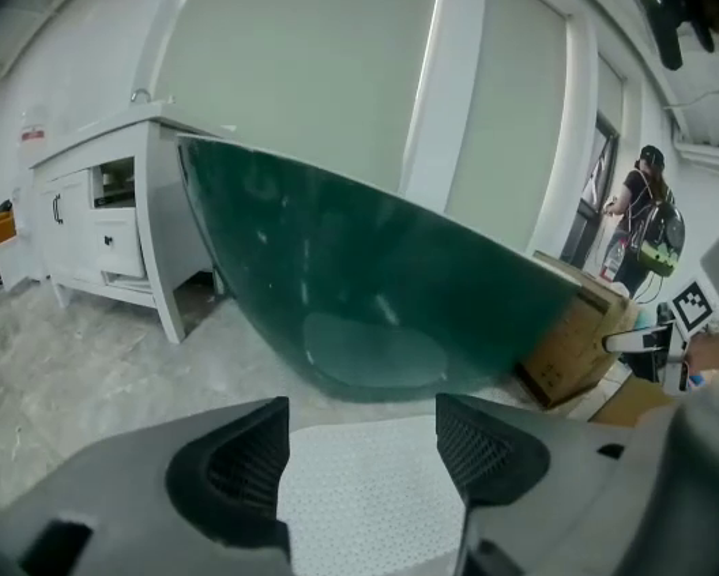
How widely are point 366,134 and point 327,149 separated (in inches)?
8.28

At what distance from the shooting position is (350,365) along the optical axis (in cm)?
45.7

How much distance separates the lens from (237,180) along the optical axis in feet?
0.746

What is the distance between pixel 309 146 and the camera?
2.988 feet

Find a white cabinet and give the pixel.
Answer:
(105,224)

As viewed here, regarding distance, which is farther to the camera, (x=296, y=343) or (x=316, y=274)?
(x=296, y=343)

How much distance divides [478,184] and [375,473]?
4.629 ft

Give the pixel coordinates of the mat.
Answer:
[371, 497]

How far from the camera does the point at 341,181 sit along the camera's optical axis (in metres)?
0.235

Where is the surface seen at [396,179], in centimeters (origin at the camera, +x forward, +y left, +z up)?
(99.8, -19.3, 57.1)

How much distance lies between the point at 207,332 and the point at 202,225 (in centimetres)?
63.9

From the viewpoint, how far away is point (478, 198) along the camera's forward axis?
1074 millimetres

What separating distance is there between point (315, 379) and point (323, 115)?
115.5cm

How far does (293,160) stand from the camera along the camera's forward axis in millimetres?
216

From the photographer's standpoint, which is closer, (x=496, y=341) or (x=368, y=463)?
(x=368, y=463)

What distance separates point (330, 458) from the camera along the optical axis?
418 millimetres

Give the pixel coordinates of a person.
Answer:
(636, 217)

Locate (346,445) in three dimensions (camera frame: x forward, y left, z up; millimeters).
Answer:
(455, 36, -415)

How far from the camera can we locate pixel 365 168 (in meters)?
0.973

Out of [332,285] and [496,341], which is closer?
[332,285]
